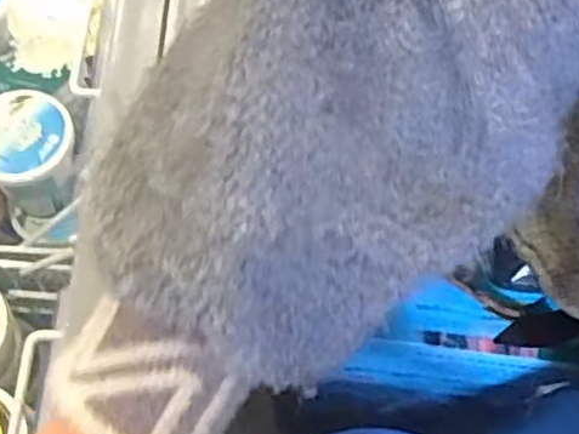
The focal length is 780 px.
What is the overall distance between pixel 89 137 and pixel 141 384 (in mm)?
310

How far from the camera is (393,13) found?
0.253m

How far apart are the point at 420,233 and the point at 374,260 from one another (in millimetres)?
22

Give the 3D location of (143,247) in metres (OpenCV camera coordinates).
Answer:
(-0.049, 0.010, 0.261)

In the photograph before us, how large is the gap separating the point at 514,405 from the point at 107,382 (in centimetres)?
57.6

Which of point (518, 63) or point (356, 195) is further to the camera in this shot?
point (356, 195)

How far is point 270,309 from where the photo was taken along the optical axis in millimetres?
255

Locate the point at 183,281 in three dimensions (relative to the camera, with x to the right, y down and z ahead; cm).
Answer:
(-3.3, 2.1, 24.6)

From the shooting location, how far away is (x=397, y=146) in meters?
0.271

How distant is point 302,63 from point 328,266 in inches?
2.66

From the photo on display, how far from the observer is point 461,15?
0.227m

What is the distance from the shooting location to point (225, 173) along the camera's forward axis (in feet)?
0.776

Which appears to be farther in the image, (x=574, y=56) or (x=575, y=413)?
(x=575, y=413)

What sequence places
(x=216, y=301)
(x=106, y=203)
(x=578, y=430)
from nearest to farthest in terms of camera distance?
(x=216, y=301), (x=106, y=203), (x=578, y=430)

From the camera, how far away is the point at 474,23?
0.745 feet

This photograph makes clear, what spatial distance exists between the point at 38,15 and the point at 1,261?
0.193 m

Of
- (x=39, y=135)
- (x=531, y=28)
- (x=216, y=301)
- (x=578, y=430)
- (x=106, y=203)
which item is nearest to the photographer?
(x=531, y=28)

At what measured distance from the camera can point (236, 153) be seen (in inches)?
9.21

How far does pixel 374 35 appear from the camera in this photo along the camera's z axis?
25.5cm

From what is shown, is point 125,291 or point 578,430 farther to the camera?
point 578,430

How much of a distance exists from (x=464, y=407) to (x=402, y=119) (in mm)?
583

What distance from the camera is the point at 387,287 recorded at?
271 mm

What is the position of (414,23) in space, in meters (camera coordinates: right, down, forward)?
(0.040, -0.063, 0.255)
